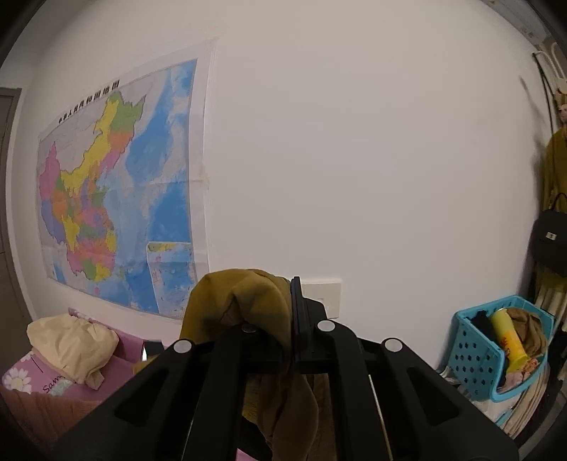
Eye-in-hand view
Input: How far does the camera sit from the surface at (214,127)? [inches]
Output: I'd estimate 15.3 in.
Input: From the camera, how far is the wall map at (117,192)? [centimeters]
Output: Roughly 42.3 cm from the viewpoint.
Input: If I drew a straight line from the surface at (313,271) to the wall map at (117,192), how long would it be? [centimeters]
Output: I get 50.5 cm.
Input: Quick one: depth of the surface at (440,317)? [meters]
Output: 0.424 m from the camera.
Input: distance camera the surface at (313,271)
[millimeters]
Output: I'd estimate 426 mm.
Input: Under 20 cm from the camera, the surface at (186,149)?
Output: no
